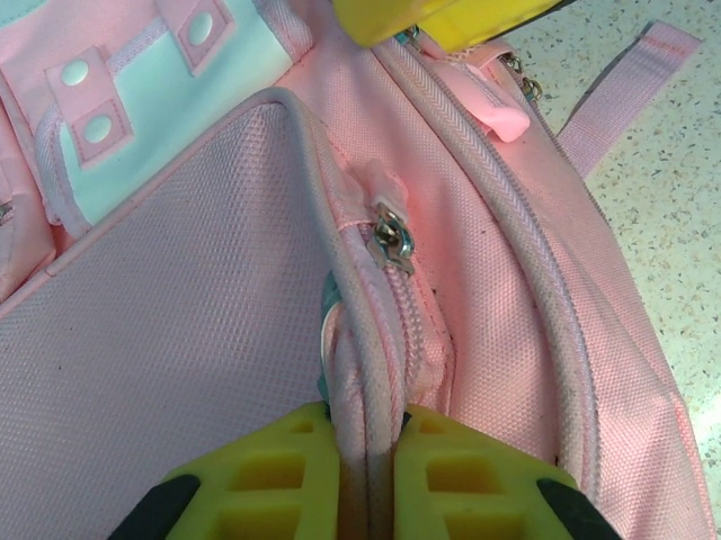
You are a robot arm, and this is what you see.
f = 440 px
distance the spot at <501, 488> and the spot at <501, 142>
(Unit: inches) A rough figure will do. Answer: approx. 5 inches
distance the spot at <477, 188> and the spot at <380, 69>
(Unit: inches) A rough figure will do. Answer: approx. 2 inches
distance the spot at <282, 29> and the spot at <177, 258>
(Unit: inches) A rough figure will do. Answer: approx. 3 inches
I'd like the distance from the camera to the spot at <477, 188>. (Unit: inches) A rough figure will do. Answer: approx. 4 inches
What's the range from the camera to the spot at <501, 142> in inches? A rough figure will do. Answer: approx. 6 inches
Depth-wise, which is further back, the spot at <282, 29> or the spot at <501, 488>? Answer: the spot at <282, 29>
